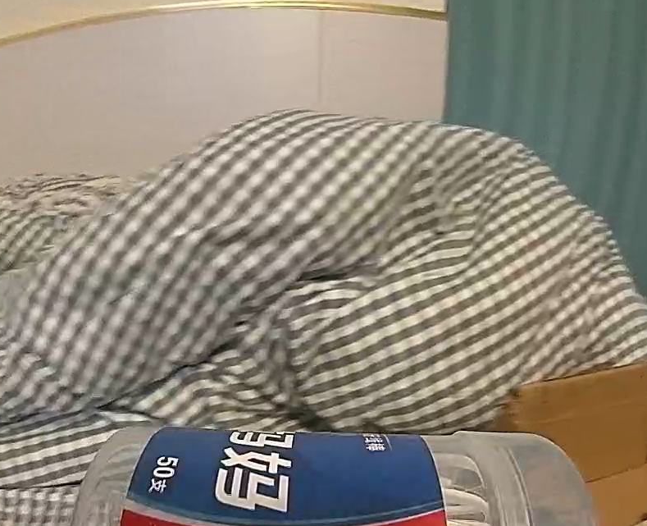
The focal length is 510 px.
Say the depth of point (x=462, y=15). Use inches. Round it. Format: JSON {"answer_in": 50}
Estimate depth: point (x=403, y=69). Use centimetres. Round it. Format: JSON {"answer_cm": 126}
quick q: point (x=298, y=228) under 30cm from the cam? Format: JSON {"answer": false}
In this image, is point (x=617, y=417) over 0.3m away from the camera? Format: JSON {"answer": true}
